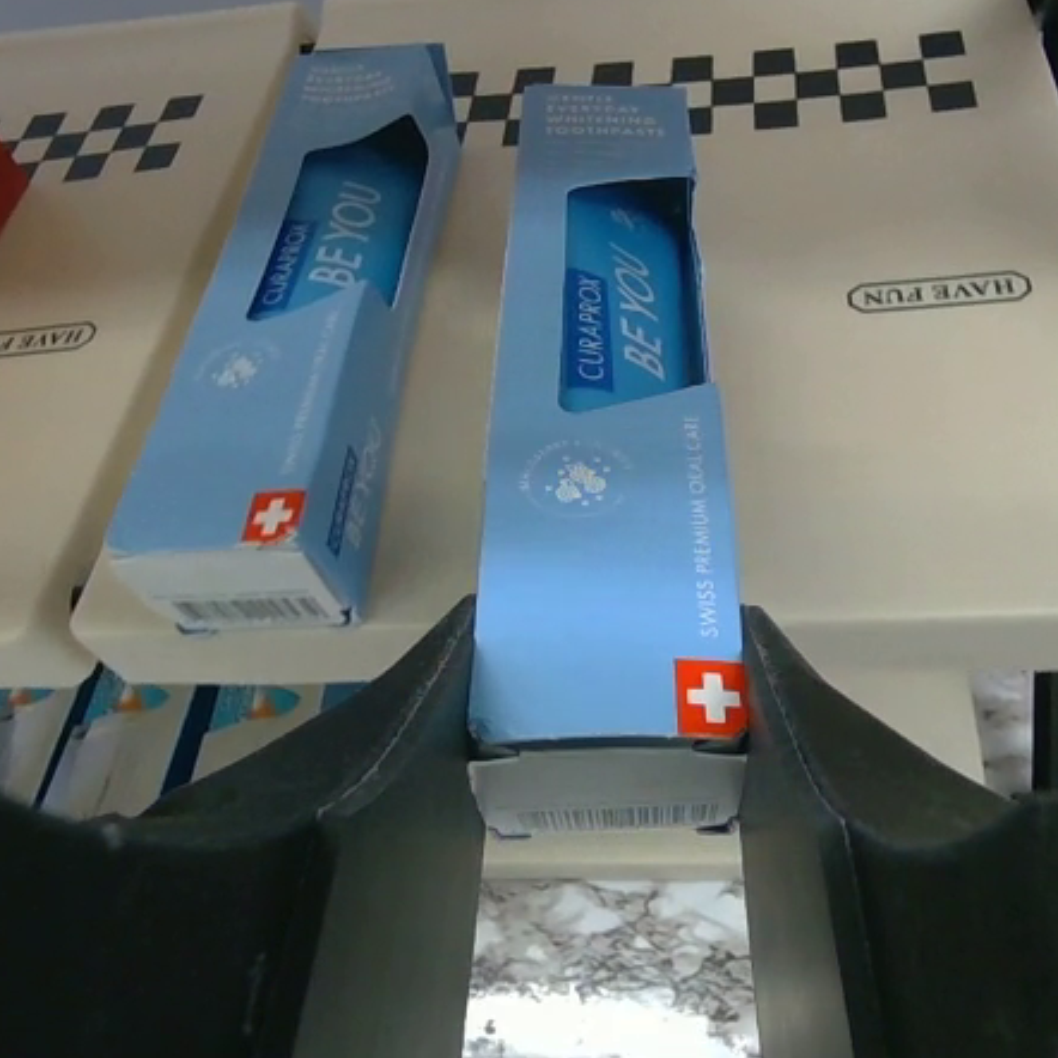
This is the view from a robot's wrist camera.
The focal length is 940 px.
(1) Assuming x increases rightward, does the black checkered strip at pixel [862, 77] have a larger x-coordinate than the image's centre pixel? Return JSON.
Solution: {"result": "yes"}
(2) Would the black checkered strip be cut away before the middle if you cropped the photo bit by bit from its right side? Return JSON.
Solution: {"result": "yes"}
